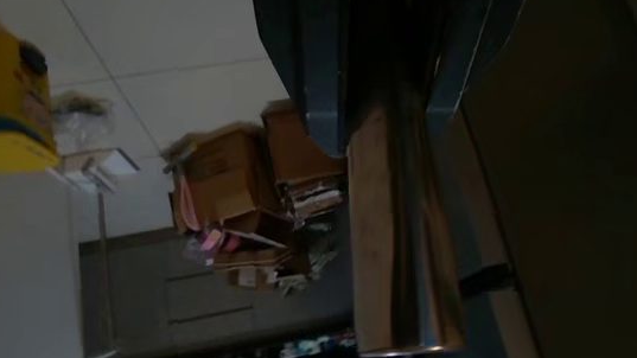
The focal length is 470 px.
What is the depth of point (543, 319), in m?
0.69
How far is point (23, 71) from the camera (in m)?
0.99
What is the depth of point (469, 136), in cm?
76.3
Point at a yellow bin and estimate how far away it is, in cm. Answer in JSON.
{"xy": [1, 122], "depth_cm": 90.5}
